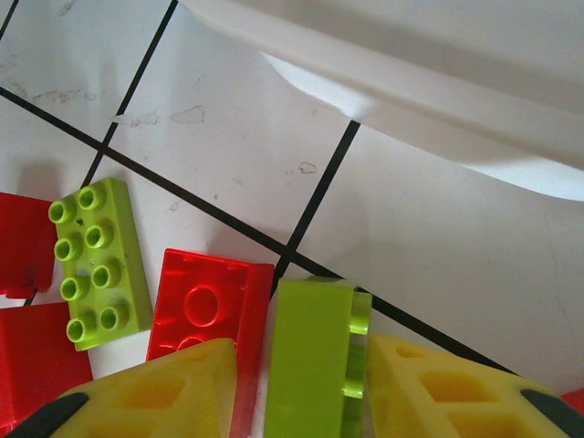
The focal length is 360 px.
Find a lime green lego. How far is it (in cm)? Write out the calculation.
Pixel: (104, 287)
Edge pixels: (82, 189), (113, 339)
Apparent span = √((113 - 82)² + (339 - 189)²) = 153 px
Real span ≈ 6.0 cm
Depth = focal length · real span / apparent span = 360 · 6.0 / 153 = 14.1 cm
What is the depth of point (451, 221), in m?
0.112
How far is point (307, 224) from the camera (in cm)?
12.7
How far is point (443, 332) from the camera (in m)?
0.109
